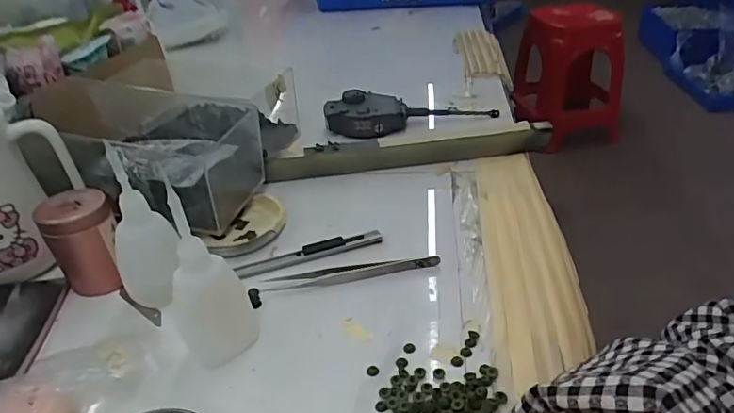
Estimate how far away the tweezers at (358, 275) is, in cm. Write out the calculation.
Opposite edges: (257, 289), (439, 258)
Physical size across the view ≈ 13.4 cm
Size in the image = sqrt((439 - 257)^2 + (289 - 258)^2) = 185 px
Focal length ≈ 530 px
Depth = focal length * physical size / size in the image = 530 * 13.4 / 185 = 38.4 cm
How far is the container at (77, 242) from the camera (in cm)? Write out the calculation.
Opposite edges: (67, 190), (94, 296)
Physical size across the view ≈ 7.8 cm
Size in the image = sqrt((94 - 67)^2 + (296 - 190)^2) = 109 px
Depth = focal length * physical size / size in the image = 530 * 7.8 / 109 = 37.9 cm
